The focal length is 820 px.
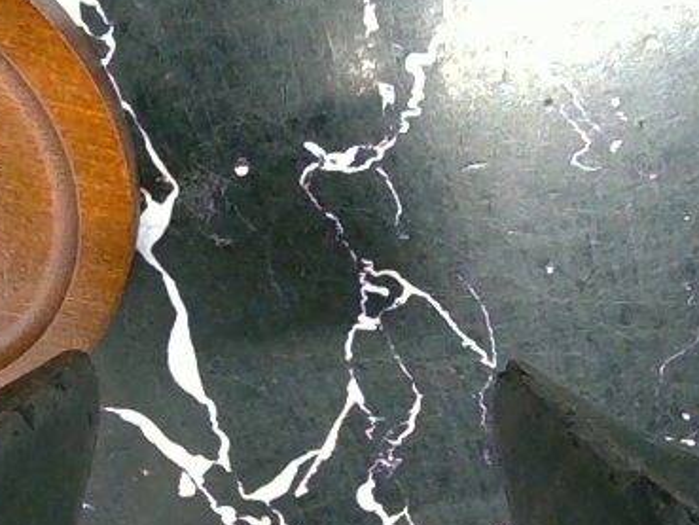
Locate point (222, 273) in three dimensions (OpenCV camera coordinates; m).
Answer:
(-0.027, 0.002, 0.173)

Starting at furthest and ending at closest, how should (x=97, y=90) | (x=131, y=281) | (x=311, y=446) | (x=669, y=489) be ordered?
(x=311, y=446)
(x=131, y=281)
(x=97, y=90)
(x=669, y=489)

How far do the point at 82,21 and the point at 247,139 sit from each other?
0.037 metres

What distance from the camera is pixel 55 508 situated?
0.403ft

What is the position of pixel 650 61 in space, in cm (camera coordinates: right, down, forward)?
(5.8, -3.9, 16.2)

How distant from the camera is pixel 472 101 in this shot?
162 millimetres

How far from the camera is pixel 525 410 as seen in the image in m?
0.128

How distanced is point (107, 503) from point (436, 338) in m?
0.091

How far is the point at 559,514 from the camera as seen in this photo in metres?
0.111

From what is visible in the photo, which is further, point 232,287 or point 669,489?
point 232,287

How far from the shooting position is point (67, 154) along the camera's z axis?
0.479 feet

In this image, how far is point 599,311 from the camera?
0.187 metres

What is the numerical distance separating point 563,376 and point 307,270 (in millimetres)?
67

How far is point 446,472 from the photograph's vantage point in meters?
0.204

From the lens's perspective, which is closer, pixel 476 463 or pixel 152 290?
pixel 152 290

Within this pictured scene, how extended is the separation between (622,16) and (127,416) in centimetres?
13.4

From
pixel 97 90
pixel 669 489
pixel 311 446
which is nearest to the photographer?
pixel 669 489

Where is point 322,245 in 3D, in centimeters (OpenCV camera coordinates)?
(-0.6, -0.3, 17.2)

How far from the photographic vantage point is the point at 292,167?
0.536 ft

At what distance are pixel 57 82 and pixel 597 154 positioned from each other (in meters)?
0.106

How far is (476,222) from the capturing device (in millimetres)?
174

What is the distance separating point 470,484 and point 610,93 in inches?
3.97

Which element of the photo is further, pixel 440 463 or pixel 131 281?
pixel 440 463
